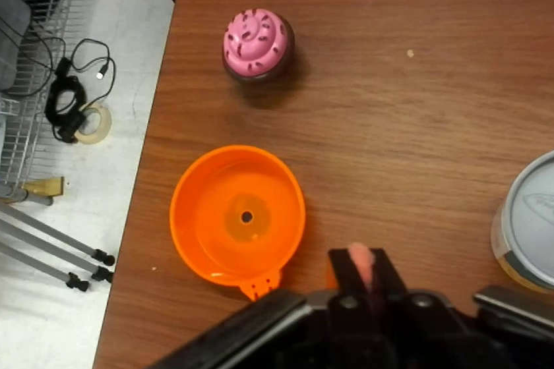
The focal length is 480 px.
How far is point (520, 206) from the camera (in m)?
0.230
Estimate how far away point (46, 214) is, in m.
1.335
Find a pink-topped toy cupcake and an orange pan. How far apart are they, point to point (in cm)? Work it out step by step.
Pink-topped toy cupcake: pixel (258, 51), depth ≈ 30.1 cm
Orange pan: pixel (237, 215), depth ≈ 32.7 cm
Difference across the image ≈ 10.3 cm
Depth difference = 32.7 - 30.1 = 2.6 cm
Distance = √(difference across the image² + depth difference²) = √(10.3² + 2.6²) = 10.6 cm
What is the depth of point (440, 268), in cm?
29.1
